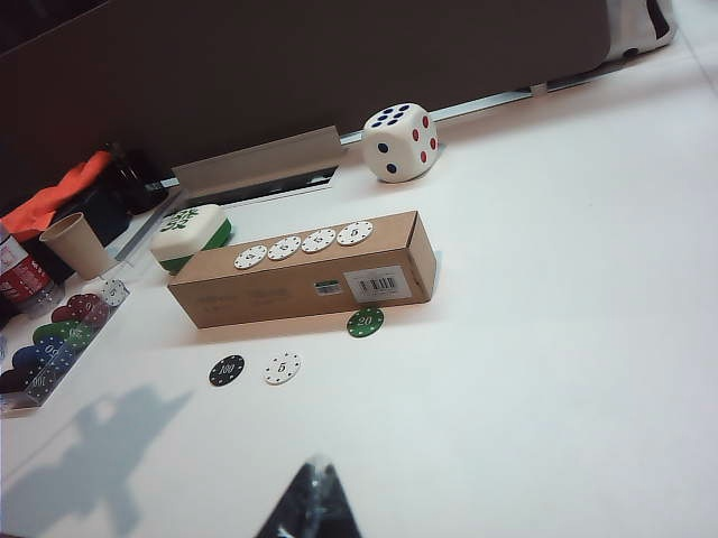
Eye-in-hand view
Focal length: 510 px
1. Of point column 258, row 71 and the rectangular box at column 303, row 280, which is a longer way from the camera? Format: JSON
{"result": "point column 258, row 71"}
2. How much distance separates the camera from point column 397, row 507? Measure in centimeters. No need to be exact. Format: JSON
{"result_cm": 34}
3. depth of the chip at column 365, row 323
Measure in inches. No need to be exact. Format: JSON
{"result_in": 20}
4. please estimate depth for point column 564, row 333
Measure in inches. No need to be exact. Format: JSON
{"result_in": 16}
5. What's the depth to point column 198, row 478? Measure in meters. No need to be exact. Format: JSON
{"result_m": 0.43}
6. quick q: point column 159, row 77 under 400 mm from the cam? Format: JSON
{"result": false}
